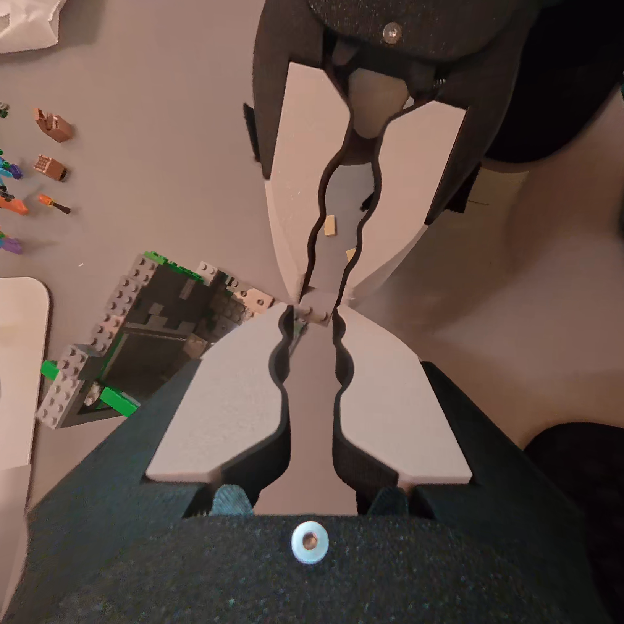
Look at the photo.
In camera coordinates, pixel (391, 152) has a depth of 0.122 meters.
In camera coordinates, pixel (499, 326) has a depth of 0.216 meters.
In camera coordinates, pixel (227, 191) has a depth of 0.278 meters.
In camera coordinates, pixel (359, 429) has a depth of 0.071 meters.
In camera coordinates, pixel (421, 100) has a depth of 0.123 meters.
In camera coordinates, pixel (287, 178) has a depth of 0.129 meters.
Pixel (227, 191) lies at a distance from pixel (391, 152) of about 0.193 meters.
